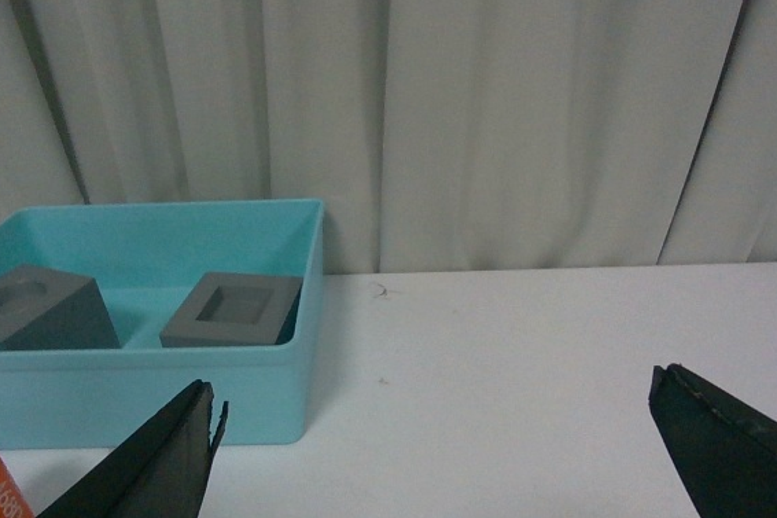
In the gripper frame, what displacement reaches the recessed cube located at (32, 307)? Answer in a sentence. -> Move 28.0 centimetres to the left, 18.2 centimetres down and 28.5 centimetres forward.
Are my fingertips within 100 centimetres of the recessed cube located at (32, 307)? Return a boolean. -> true
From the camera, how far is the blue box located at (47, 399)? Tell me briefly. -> About 38.5 centimetres from the camera.
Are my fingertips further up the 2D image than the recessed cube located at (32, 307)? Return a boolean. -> False.
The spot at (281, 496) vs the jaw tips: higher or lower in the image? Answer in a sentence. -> In the image, the spot at (281, 496) appears lower than the jaw tips.
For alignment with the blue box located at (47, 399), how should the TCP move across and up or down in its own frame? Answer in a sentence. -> To line the gripper up with the blue box located at (47, 399) in its own frame, it should move 23.6 centimetres to the left and 20.7 centimetres down.
